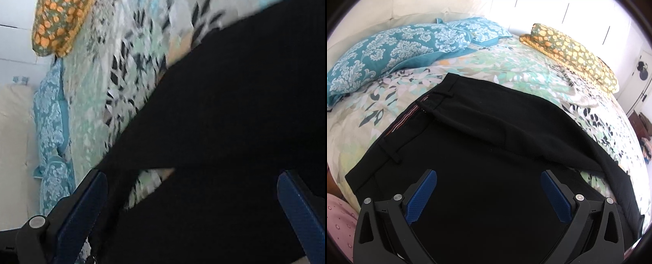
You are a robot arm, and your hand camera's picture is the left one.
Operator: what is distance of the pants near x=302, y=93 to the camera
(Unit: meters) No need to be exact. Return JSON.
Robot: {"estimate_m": 0.17}
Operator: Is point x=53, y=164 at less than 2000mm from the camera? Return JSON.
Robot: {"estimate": true}
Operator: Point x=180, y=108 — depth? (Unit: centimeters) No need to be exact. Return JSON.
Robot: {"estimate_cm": 31}
